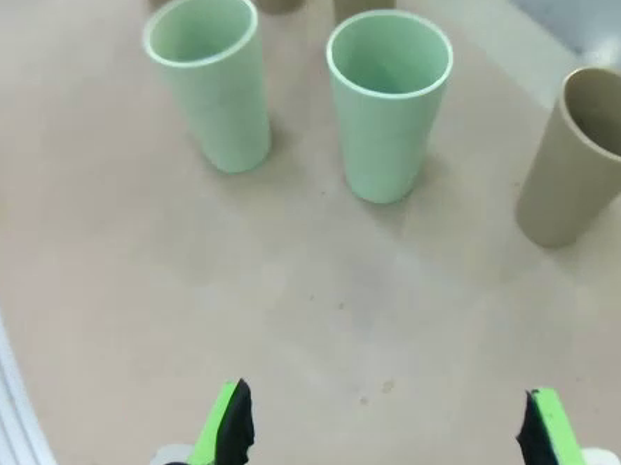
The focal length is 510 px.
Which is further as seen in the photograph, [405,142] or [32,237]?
[32,237]

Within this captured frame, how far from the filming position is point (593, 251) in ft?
1.398

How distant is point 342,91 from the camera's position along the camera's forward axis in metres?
0.333

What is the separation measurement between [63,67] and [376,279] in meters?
0.489

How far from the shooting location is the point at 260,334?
421 millimetres

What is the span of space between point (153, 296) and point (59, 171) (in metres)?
0.200

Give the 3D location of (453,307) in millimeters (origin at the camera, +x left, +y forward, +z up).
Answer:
(-122, 417, -65)

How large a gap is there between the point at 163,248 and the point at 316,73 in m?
0.253

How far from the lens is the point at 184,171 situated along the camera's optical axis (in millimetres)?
498

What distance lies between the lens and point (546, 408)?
0.108 metres

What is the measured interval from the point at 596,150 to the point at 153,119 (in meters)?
0.441

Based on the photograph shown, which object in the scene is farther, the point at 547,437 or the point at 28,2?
the point at 28,2

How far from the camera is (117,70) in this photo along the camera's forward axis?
57.2 centimetres

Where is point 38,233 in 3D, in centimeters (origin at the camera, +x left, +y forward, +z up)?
(29.1, 48.3, -0.1)

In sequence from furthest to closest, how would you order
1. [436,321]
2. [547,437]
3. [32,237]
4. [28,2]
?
[28,2]
[32,237]
[436,321]
[547,437]

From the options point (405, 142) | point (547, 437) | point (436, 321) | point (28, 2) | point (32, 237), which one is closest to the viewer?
point (547, 437)

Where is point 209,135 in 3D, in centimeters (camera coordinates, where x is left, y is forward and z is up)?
(8.9, 43.0, 8.5)

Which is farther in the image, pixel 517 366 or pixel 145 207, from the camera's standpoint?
pixel 145 207

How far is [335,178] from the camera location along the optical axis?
18.93 inches

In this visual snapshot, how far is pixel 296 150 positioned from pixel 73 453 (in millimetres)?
359

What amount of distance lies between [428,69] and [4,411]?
0.629 metres

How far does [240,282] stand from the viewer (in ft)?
1.451

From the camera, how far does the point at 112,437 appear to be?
390 mm
